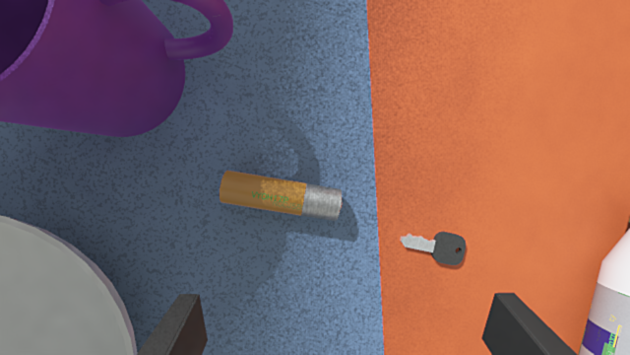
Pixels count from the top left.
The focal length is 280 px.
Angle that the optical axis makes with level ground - 87 degrees
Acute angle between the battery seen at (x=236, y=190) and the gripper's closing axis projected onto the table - 10 degrees
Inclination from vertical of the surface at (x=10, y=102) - 0 degrees
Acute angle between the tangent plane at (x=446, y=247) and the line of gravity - 90 degrees
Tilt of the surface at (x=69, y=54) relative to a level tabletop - 90 degrees
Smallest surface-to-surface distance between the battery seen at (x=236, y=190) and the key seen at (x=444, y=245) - 42 millimeters
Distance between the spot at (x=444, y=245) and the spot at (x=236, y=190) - 125 millimeters
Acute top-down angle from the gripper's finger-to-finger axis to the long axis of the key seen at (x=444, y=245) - 12 degrees
